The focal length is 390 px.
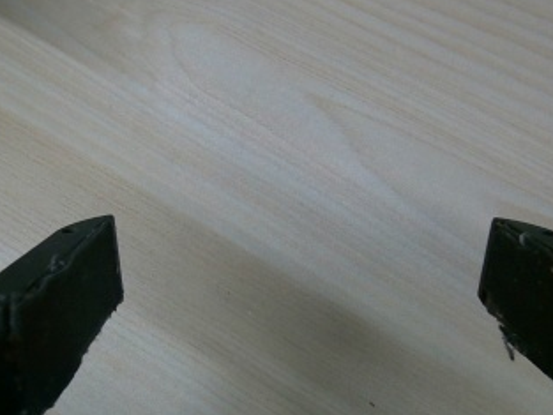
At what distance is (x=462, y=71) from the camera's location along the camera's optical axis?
0.168m

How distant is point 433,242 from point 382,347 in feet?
0.144

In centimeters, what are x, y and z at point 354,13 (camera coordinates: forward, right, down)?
(17.3, 3.5, -8.8)

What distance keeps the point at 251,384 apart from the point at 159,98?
0.118 meters

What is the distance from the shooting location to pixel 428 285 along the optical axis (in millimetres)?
144

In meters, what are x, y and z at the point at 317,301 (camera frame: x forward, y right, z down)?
(0.142, 0.015, 0.034)

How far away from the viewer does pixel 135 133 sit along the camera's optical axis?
0.155 meters

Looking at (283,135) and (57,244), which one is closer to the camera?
(57,244)

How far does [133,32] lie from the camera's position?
167 millimetres

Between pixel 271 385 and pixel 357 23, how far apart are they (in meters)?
0.154

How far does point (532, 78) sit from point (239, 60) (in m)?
0.127

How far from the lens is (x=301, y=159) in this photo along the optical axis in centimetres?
15.5

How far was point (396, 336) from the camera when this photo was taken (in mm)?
140

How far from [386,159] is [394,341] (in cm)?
7.0

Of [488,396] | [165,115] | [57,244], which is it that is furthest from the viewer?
[165,115]

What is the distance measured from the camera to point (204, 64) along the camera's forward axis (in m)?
0.164

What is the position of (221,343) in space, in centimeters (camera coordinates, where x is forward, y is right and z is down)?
(13.7, -2.0, 4.9)

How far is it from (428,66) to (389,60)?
0.056 ft

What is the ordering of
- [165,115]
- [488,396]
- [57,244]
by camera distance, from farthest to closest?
[165,115], [488,396], [57,244]

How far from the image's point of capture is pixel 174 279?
142 millimetres

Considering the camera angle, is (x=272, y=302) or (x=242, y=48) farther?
(x=242, y=48)

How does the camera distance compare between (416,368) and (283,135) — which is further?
(283,135)

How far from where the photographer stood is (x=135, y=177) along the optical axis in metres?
0.151
